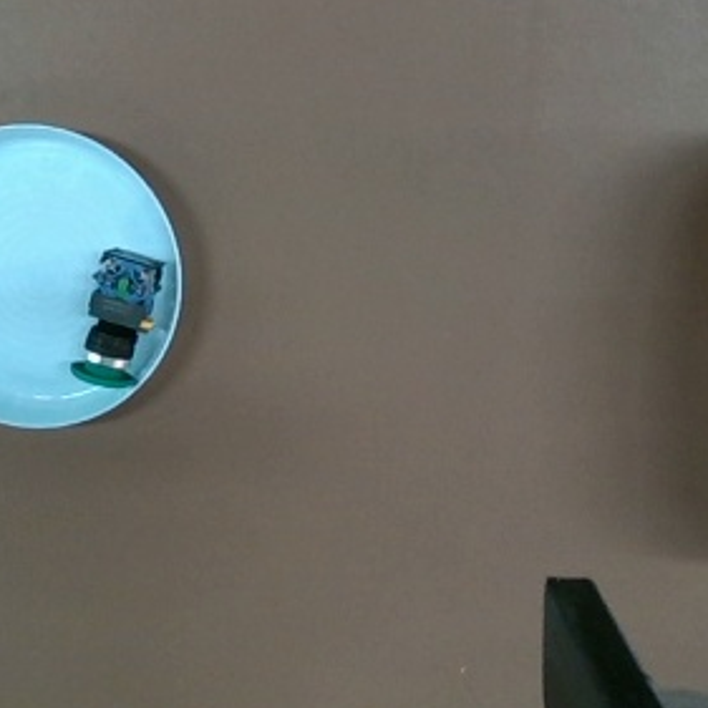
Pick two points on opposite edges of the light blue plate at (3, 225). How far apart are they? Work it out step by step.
True size ≈ 18.3 cm
Edges: (32, 127), (32, 427)
Size in the image = 427 − 127 = 300 px
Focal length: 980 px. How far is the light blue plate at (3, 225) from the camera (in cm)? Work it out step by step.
Distance = focal length × true size / size in the image = 980 × 18.3 / 300 = 59.8 cm
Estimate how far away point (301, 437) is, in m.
0.600
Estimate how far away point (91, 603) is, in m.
0.622
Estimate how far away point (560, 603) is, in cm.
14.2
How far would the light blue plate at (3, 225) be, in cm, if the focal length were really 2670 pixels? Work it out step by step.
Distance = focal length × true size / size in the image = 2670 × 18.3 / 300 = 162.9 cm
